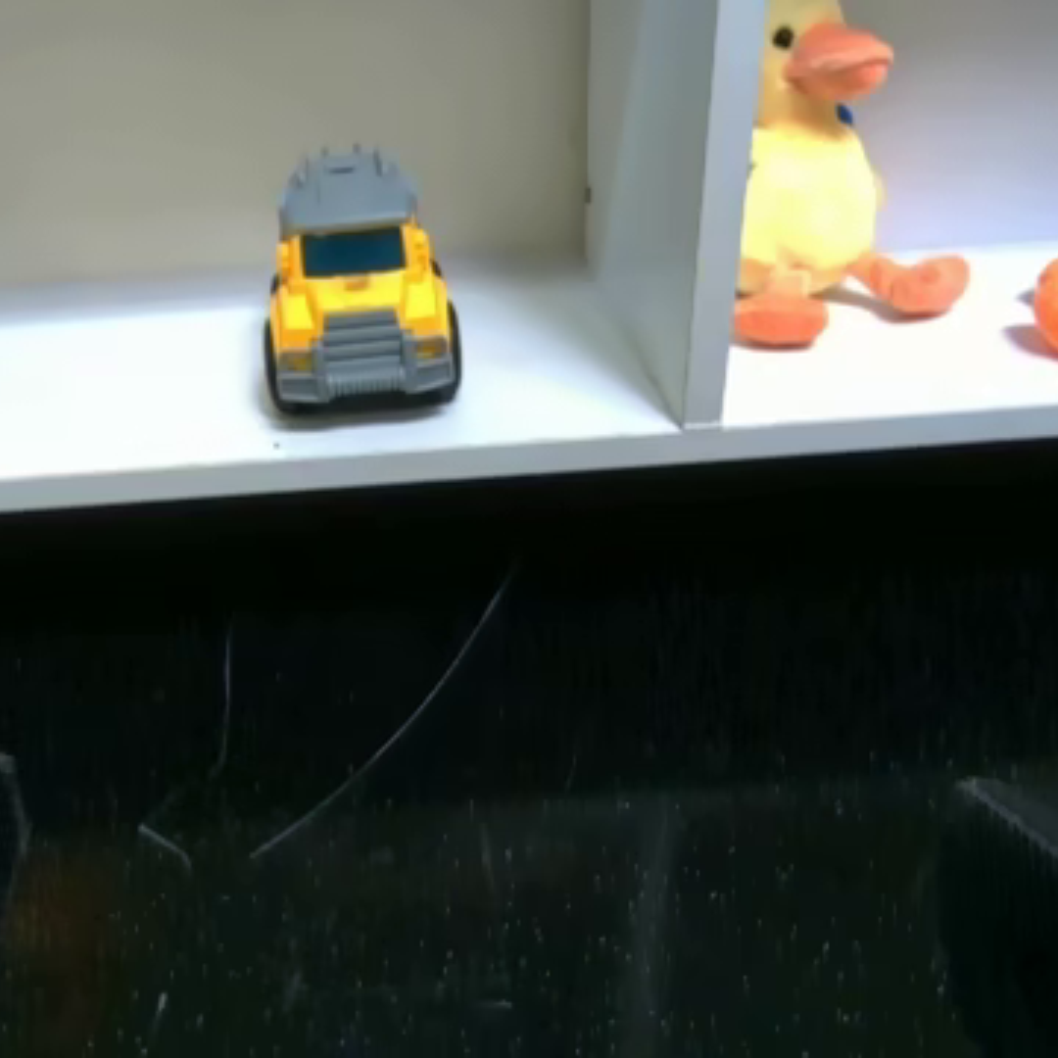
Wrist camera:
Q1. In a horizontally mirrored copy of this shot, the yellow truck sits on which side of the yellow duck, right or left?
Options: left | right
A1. right

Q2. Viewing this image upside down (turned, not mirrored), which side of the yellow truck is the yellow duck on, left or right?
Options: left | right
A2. left

